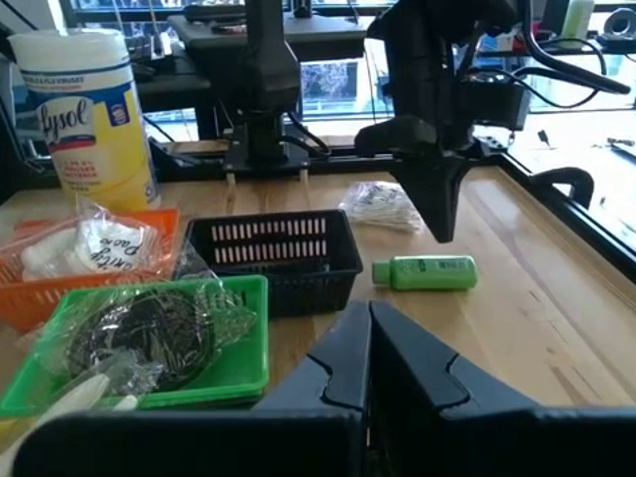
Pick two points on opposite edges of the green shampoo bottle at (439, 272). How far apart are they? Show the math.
True size ≈ 9.9 cm
Edges: (372, 272), (477, 272)
Size in the image = 477 - 372 = 105 px
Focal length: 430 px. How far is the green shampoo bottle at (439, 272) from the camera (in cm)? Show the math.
Depth = focal length × true size / size in the image = 430 × 9.9 / 105 = 40.5 cm
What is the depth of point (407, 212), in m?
0.517
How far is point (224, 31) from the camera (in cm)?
98.7
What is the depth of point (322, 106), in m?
3.755
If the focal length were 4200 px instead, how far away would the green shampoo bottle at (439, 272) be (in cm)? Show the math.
Depth = focal length × true size / size in the image = 4200 × 9.9 / 105 = 396.0 cm
